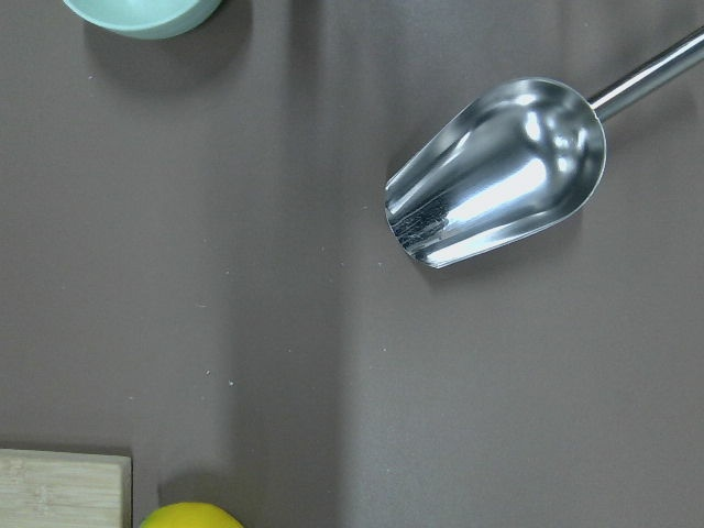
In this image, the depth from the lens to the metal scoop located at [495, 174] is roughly 0.340 m.
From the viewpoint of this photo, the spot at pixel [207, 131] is 0.389 m away.
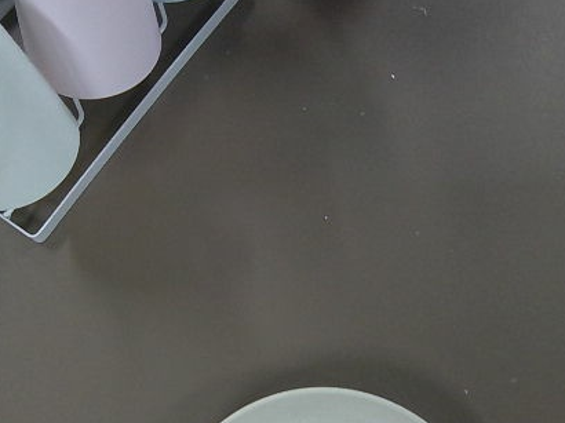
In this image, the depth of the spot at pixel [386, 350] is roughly 0.404 m.
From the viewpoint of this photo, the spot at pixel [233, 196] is 0.428 m away.
